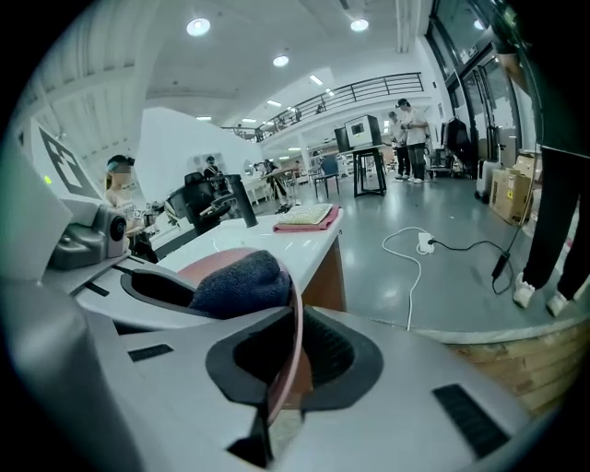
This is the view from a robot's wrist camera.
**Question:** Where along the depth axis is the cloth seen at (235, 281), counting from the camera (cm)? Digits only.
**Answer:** 10.7

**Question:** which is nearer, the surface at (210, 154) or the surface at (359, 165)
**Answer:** surface at (359, 165)

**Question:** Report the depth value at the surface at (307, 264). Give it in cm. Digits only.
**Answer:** 21.1

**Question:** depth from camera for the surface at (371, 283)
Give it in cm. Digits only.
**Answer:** 69.9

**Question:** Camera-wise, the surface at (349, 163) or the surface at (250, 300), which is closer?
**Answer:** surface at (250, 300)

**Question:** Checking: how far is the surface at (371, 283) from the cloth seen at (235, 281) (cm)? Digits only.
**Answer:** 77.8

